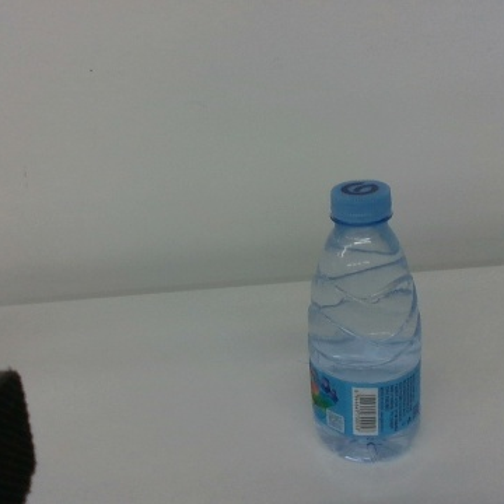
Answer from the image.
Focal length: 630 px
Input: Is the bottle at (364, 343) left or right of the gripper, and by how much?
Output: Should be 5.2 centimeters right.
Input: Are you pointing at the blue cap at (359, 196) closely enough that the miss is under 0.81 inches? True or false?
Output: False.
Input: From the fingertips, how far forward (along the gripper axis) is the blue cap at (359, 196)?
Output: Approx. 20.3 centimeters.
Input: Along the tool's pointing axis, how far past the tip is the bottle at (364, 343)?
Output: I'd say 19.7 centimeters.
